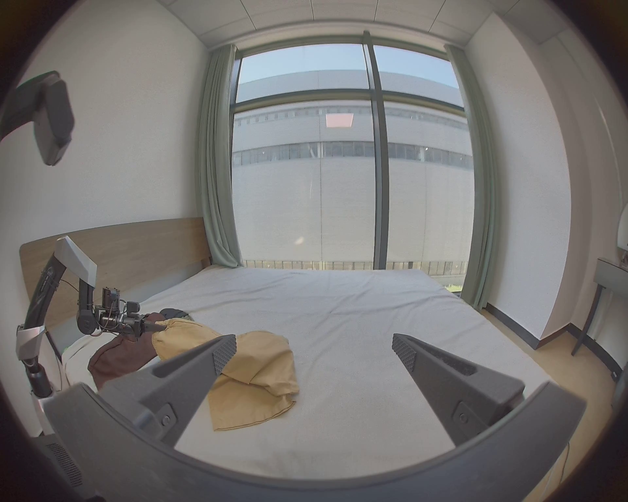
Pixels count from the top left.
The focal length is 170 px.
Input: How far from the camera would you say the point at (x=389, y=117) is?
Output: Approximately 1.20 m.
Input: Is distance camera to the point at (x=347, y=98) smaller than 0.53 m? (Y/N)
Output: N.
Input: what is distance of the point at (x=197, y=340) to the camera
Output: Approximately 0.37 m.
Input: How far away does the point at (x=428, y=265) sit from the point where this was shot?
Output: Approximately 1.38 m.
Input: So how far away from us is the point at (x=305, y=147) in this picture?
Output: Approximately 1.39 m.
Input: Looking at this photo, what's the depth of the point at (x=197, y=209)?
Output: Approximately 1.40 m.
